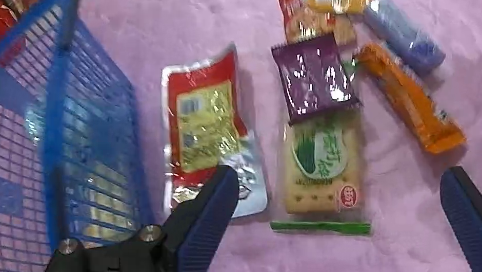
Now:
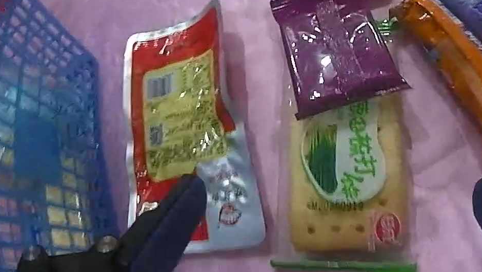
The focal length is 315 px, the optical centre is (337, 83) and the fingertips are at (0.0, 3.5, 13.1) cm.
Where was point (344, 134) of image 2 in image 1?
[320, 135]
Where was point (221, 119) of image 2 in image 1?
[237, 128]
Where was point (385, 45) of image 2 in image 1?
[349, 78]
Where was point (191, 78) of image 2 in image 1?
[213, 100]
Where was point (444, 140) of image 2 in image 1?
[390, 140]
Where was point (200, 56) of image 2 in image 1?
[220, 84]
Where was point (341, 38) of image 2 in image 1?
[319, 74]
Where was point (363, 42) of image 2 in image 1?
[334, 76]
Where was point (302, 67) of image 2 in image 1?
[293, 93]
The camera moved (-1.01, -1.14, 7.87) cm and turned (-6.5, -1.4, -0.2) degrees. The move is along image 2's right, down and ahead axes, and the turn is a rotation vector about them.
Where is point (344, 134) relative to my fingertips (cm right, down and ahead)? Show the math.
In image 1: (320, 135)
Lens distortion: small
With the camera's turn undone = (320, 135) rotated by (6.5, 1.4, 0.2) degrees = (328, 99)
Shift in y = 99 - 134 = -35 px
Pixels from centre = 99 - 83 = 16 px
Depth = (focal length · move down - pixels from centre · move ahead) / shift = (315 · (-1.14) - 16 · 7.87) / (-35) = (-359.1 - 125.92) / (-35) = -485.02 / (-35) = 13.9 cm
Right of the camera = (x - centre x) · depth / focal length = (344 - 337) · 13.9 / 315 = 0.3 cm
Down from the camera = (y - centre y) · depth / focal length = (134 - 83) · 13.9 / 315 = 2.3 cm
From the fingertips = (right, down, depth) - fingertips = (0.3, 2.3, 13.9) - (0.0, 3.5, 13.1) = (0.3, -1.2, 0.8) cm
Between the fingers? maybe
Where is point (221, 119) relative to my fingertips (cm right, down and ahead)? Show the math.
In image 1: (237, 128)
Lens distortion: too large to triangulate
Estimated depth ≈ 15.6 cm
Right of the camera ≈ -6.1 cm
Down from the camera ≈ 1.9 cm
From the fingertips = (right, down, depth) - fingertips = (-6.1, 1.9, 15.6) - (0.0, 3.5, 13.1) = (-6.1, -1.6, 2.5) cm
Between the fingers? no
